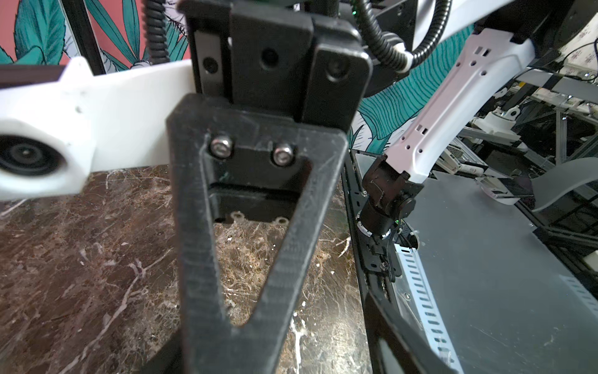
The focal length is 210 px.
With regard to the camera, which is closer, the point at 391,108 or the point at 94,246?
the point at 94,246

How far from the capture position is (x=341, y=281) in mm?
350

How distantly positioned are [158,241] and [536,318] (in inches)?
25.87

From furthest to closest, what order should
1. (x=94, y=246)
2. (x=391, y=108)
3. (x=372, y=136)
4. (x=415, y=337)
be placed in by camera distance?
(x=372, y=136), (x=391, y=108), (x=94, y=246), (x=415, y=337)

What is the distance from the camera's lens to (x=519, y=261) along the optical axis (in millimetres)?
459

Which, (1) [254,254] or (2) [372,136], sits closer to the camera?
(1) [254,254]

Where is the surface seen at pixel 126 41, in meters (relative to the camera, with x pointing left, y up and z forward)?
(0.445, 0.346, 0.560)

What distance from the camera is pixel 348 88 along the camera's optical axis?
7.2cm

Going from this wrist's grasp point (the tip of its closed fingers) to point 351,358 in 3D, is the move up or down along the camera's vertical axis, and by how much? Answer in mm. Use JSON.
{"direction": "down", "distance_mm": 168}

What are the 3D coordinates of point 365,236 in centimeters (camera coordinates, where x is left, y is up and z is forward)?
(-14.5, -10.4, 41.8)

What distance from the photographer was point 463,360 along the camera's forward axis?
0.295 meters

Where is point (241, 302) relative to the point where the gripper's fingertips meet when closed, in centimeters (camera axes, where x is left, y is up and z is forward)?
(7.2, -11.1, 20.5)

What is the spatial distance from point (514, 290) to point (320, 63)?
0.581 meters

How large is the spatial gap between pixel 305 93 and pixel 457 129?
0.319m

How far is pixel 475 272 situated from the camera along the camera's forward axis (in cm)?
41.4

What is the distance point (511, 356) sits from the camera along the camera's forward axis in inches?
12.27

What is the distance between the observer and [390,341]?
73 mm

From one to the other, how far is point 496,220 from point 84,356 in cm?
83.5

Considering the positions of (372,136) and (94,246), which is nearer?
(94,246)

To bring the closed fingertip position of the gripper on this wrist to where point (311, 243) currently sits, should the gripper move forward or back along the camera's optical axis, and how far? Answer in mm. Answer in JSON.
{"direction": "back", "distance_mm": 32}

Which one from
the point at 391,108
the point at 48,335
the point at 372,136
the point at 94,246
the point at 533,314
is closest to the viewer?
the point at 48,335

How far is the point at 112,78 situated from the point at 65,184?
1.90 inches

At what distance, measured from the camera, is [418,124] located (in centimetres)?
31.2

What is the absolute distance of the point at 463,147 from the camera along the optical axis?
0.852 metres

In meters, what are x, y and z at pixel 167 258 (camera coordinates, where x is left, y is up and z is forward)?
(0.194, -0.112, 0.324)

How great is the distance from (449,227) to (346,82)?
0.572 m

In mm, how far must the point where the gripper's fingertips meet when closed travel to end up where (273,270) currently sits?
46
